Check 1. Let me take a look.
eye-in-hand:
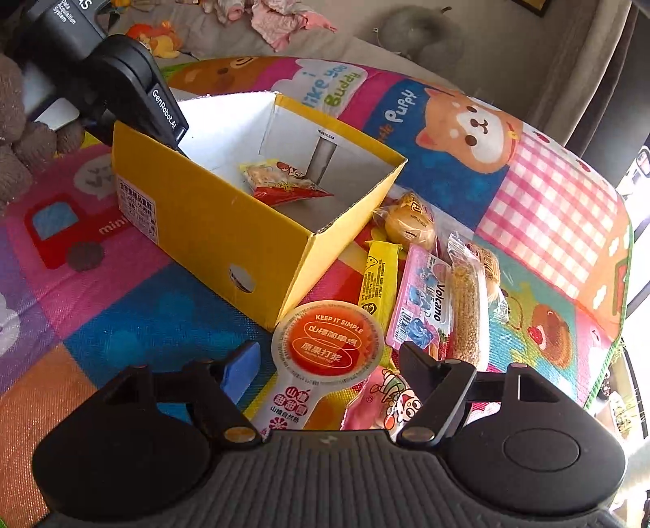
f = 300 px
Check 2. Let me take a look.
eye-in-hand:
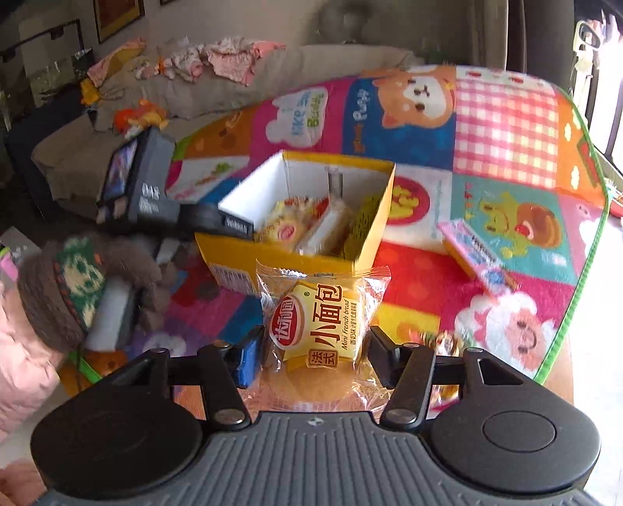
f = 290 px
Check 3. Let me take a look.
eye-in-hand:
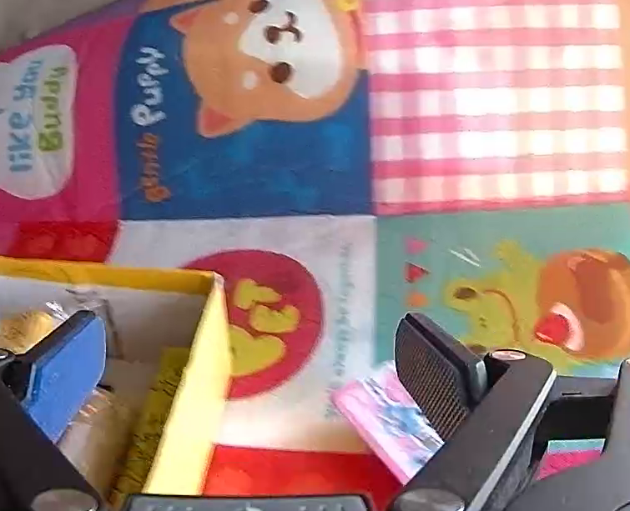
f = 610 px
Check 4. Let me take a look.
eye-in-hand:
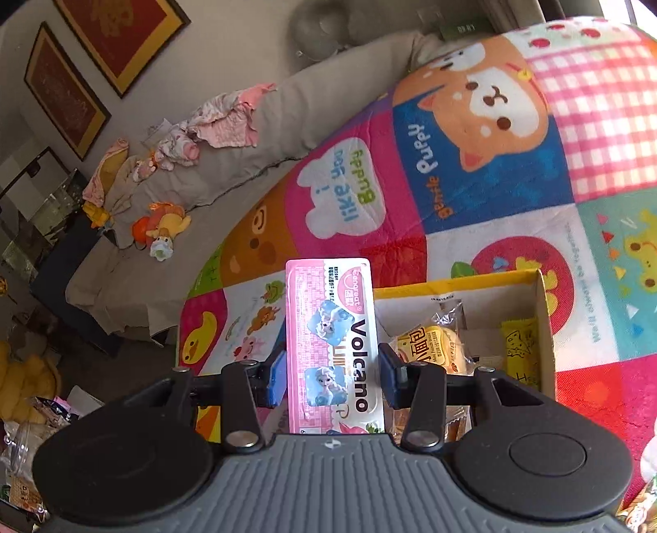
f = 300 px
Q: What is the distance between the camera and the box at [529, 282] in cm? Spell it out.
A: twenty centimetres
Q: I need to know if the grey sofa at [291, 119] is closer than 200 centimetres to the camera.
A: yes
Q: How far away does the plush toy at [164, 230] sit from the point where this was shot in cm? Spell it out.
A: one hundred twenty-two centimetres
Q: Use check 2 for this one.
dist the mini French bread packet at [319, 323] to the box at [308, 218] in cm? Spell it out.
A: twenty-five centimetres
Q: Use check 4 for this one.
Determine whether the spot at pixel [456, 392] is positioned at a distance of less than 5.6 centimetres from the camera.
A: no
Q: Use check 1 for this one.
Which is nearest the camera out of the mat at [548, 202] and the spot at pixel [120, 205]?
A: the spot at pixel [120, 205]
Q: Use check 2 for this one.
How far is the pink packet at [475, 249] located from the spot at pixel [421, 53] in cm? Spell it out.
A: ninety-five centimetres
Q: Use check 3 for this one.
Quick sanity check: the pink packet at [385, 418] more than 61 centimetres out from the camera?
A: no
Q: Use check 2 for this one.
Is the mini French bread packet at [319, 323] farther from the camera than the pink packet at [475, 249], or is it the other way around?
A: the pink packet
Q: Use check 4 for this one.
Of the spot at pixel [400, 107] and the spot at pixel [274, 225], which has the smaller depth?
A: the spot at pixel [400, 107]
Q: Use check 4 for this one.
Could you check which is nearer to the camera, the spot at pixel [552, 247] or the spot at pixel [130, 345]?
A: the spot at pixel [552, 247]
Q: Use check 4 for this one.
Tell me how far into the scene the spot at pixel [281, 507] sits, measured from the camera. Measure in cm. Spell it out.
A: four centimetres
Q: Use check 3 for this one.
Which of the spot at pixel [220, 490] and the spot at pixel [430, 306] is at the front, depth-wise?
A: the spot at pixel [220, 490]
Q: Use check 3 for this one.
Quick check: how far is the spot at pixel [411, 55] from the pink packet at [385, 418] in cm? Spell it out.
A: twenty-six centimetres
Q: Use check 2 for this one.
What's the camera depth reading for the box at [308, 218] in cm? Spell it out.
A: thirty-six centimetres
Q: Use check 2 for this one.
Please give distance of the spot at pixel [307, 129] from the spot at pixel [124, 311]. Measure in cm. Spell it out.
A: forty-five centimetres
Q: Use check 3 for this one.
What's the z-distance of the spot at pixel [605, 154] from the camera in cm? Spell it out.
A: forty-four centimetres
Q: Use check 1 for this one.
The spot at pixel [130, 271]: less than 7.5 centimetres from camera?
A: no
